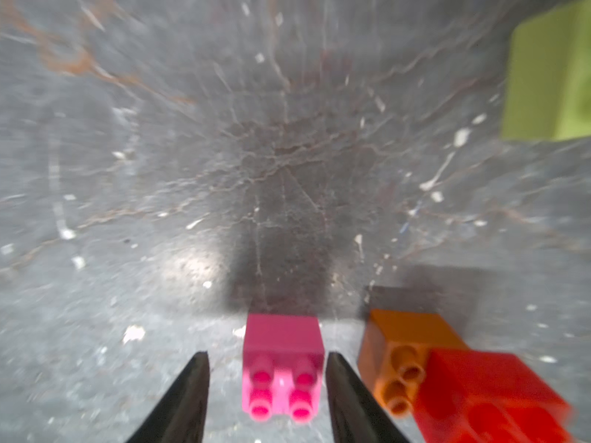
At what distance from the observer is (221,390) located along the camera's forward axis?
0.404 ft

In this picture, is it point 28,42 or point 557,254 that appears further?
point 557,254

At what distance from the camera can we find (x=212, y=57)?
80mm

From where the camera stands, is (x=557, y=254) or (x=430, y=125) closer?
(x=430, y=125)

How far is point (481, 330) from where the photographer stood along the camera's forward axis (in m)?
0.122

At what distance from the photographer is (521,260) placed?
112mm

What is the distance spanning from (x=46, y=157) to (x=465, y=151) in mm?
154

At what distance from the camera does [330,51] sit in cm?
8.3

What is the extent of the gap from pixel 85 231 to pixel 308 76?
0.336 ft

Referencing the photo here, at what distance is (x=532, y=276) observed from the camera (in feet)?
0.378

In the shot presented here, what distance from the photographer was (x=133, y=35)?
76 mm

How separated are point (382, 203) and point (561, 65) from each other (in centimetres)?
5.6

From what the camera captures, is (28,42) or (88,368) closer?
(28,42)

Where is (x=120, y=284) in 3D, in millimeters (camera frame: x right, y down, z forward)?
(-77, 26, 101)

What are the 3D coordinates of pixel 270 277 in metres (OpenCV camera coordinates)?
(-0.012, 0.022, 0.106)

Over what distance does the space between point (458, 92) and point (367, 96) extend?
31mm

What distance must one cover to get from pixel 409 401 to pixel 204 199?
107 millimetres

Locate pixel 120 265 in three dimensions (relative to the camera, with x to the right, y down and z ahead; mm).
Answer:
(-75, 17, 99)

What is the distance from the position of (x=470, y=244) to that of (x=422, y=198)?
2.9 centimetres

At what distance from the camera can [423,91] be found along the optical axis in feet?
0.292

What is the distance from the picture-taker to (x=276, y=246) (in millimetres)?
102
